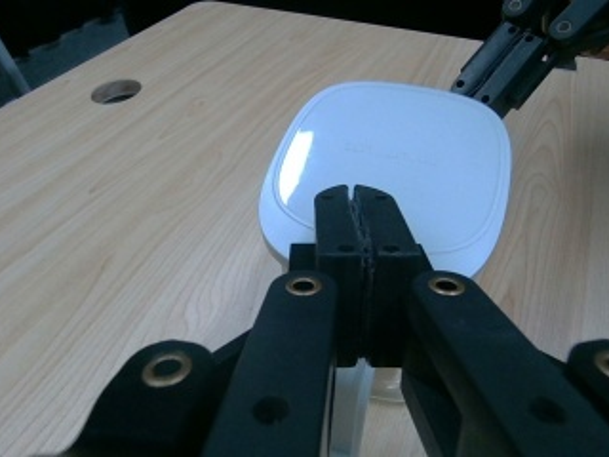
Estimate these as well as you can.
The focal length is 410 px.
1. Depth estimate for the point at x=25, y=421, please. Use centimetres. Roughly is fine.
Depth: 20 cm.
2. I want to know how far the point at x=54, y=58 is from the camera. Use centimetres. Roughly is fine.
Close to 188 cm.
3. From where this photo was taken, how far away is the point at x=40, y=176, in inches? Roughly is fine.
13 in, roughly.
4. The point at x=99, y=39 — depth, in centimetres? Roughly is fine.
Close to 194 cm.
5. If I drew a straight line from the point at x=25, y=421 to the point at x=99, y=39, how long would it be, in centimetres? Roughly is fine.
Around 215 cm.
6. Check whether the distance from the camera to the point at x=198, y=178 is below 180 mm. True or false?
false
